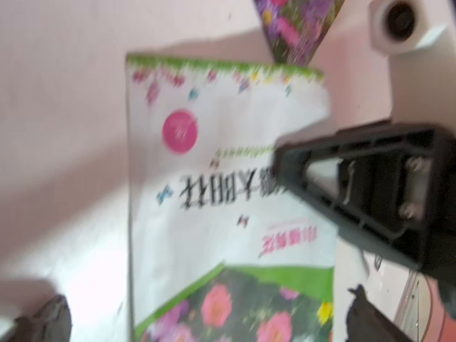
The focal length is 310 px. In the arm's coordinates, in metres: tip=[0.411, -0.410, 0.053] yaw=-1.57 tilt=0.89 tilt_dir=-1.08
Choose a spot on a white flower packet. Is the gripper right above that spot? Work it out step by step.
White flower packet: pixel (205, 231)
Going straight down, the gripper lands at: (143, 276)
Error right in the picture ≈ 0.027 m
Error up in the picture ≈ 0.011 m
Picture right, in the arm's axes = (cos(yaw), sin(yaw)) = (cos(-1.57), sin(-1.57)) = (0.001, -1.000)
Picture up, in the arm's axes = (-sin(yaw), cos(yaw)) = (1.000, 0.001)
Move = error right × picture right + error up × picture up = 0.027 × (0.001, -1.000) + 0.011 × (1.000, 0.001) = (0.011, -0.027) m
Goal = tip + move = (0.411, -0.410) + (0.011, -0.027) = (0.422, -0.437) m
Length of the move = √(0.011² + (-0.027)²) = 0.029 m
Lined up (within 0.02 m)? 0.029 ≥ 0.02, so no
